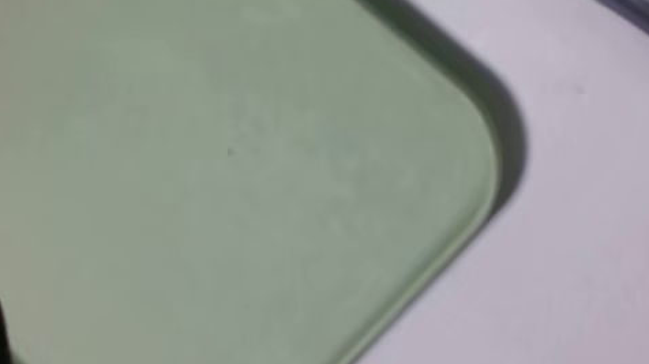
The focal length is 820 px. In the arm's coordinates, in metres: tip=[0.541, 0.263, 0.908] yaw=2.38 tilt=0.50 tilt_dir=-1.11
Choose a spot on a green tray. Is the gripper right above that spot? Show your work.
Green tray: at (153, 124)
Where the gripper would land: (567, 129)
Error right in the image: about -0.163 m
Error up in the image: about -0.012 m
Image right, in the arm's axes = (cos(yaw), sin(yaw)) = (cos(2.38), sin(2.38)) = (-0.724, 0.690)
Image up, in the arm's axes = (-sin(yaw), cos(yaw)) = (-0.690, -0.724)
Move = error right * image right + error up * image up = -0.163 * (-0.724, 0.690) + (-0.012) * (-0.690, -0.724) = (0.126, -0.104) m
Goal = tip + move = (0.541, 0.263) + (0.126, -0.104) = (0.667, 0.159) m
Length of the move = sqrt(0.126^2 + (-0.104)^2) = 0.163 m
Lined up (within 0.02 m)? 0.163 >= 0.02, so no
